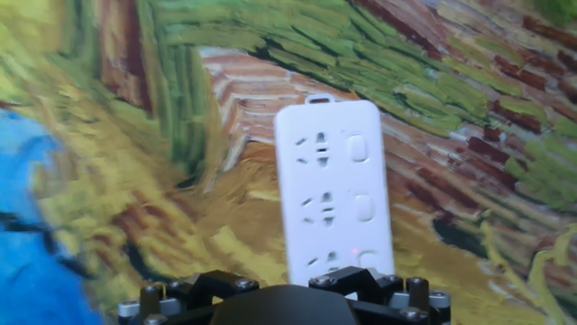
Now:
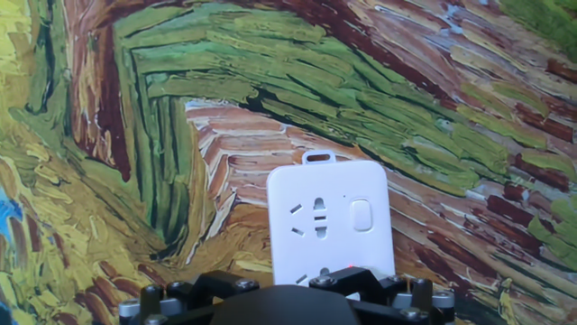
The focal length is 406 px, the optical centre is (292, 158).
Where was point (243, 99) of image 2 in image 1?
[252, 48]
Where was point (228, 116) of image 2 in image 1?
[239, 63]
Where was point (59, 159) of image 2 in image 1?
[89, 99]
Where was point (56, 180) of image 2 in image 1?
[87, 117]
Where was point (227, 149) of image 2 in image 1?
[239, 93]
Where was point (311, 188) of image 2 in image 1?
[314, 124]
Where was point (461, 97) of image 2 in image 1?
[446, 49]
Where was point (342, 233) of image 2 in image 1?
[341, 163]
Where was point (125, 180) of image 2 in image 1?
[149, 118]
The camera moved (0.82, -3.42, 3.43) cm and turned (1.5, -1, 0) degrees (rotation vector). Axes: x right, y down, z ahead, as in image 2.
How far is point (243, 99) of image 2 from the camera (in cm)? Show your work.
Match in image 1: (252, 48)
Lens distortion: small
Without the rotation = (252, 48) rotated by (-1.5, 1, 0) degrees = (259, 59)
Shift in y = 59 - 99 = -40 px
Pixels from centre = 59 - 158 = -99 px
Depth = (focal length * move down - pixels from centre * move ahead) / shift = (406 * (-3.42) - (-99) * 3.43) / (-40) = (-1388.52 - (-339.57)) / (-40) = -1048.95 / (-40) = 26.2 cm
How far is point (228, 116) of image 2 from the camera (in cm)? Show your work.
Match in image 1: (239, 63)
Lens distortion: small
Without the rotation = (239, 63) rotated by (-1.5, 1, 0) degrees = (246, 74)
Shift in y = 74 - 116 = -42 px
Pixels from centre = 74 - 158 = -84 px
Depth = (focal length * move down - pixels from centre * move ahead) / shift = (406 * (-3.42) - (-84) * 3.43) / (-42) = (-1388.52 - (-288.12)) / (-42) = -1100.4 / (-42) = 26.2 cm
